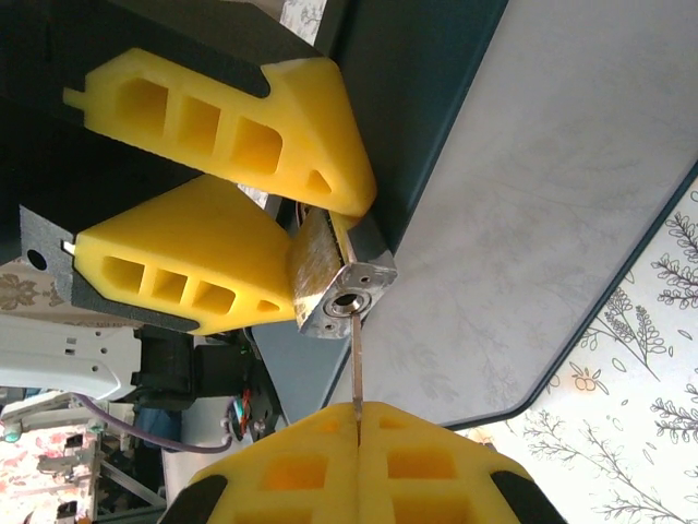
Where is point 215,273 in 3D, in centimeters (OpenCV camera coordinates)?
(-3.5, 0.3, 11.0)

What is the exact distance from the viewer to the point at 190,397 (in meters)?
0.464

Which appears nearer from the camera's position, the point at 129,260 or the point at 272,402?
the point at 129,260

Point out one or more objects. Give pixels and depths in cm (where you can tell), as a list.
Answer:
- padlock (333, 274): 9.7 cm
- key (357, 366)

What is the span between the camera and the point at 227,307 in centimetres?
11.9

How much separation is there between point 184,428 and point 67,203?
81.4 cm

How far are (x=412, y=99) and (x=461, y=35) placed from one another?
0.017m

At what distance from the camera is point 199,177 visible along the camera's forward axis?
140mm

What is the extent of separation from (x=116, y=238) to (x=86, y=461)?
4242 millimetres

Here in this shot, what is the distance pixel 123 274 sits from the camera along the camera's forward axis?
0.112 meters

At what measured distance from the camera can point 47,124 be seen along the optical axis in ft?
0.333

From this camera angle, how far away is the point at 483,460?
2.60 inches

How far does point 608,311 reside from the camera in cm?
17.8

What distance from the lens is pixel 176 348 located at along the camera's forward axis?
458 millimetres

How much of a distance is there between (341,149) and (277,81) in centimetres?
2.1

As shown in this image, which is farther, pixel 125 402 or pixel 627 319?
pixel 125 402

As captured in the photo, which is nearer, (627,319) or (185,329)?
(185,329)

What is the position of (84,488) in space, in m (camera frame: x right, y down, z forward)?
(-2.123, 1.797, 3.337)
